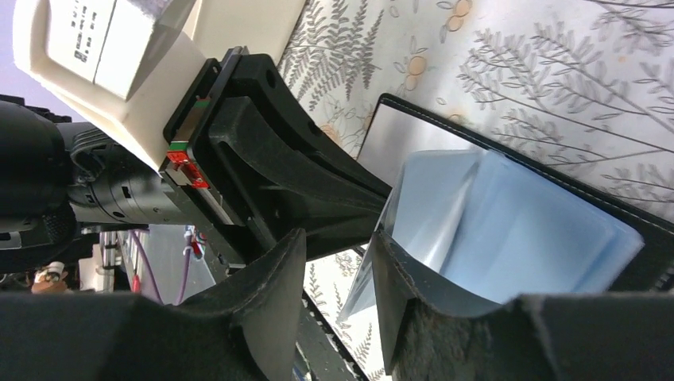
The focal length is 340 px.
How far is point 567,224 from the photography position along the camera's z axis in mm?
142

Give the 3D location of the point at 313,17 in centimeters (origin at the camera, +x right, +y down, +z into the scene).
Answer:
(-2.1, -14.1, 27.3)

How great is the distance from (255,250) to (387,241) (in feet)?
0.286

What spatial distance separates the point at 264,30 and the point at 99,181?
0.600 feet

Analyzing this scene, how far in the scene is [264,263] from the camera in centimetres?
10.1

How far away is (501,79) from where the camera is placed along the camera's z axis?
0.535ft

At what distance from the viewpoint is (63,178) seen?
14.9 cm

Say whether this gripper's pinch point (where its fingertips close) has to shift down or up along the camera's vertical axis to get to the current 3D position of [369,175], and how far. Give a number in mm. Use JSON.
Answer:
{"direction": "up", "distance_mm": 28}

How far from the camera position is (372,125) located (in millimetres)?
227

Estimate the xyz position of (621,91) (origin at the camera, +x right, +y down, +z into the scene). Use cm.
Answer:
(10.7, -3.9, 12.9)

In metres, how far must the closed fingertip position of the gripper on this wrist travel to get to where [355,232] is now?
0.042

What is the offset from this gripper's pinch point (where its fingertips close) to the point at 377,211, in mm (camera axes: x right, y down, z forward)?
(19, -10, 25)

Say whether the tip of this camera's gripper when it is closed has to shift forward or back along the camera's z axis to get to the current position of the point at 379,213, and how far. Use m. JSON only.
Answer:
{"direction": "forward", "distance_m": 0.026}

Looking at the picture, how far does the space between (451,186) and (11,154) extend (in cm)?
18.0

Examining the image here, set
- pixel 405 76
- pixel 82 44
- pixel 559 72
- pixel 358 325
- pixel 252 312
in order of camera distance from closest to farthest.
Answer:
pixel 252 312 → pixel 82 44 → pixel 559 72 → pixel 405 76 → pixel 358 325

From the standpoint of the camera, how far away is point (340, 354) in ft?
0.847

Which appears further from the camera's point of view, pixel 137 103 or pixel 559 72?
pixel 559 72

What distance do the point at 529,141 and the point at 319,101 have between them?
0.530ft

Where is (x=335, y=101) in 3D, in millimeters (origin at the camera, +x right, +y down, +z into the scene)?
(-3, -69, 255)

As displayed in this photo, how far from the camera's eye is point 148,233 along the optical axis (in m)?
0.734

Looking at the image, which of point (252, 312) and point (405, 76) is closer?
point (252, 312)

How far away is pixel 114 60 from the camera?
98mm

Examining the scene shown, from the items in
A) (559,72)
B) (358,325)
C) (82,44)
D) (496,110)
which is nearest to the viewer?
(82,44)

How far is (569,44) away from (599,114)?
0.032 metres

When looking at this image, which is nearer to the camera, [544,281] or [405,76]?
[544,281]

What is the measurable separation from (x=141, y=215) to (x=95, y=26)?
0.101m

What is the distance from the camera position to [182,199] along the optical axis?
0.137 m
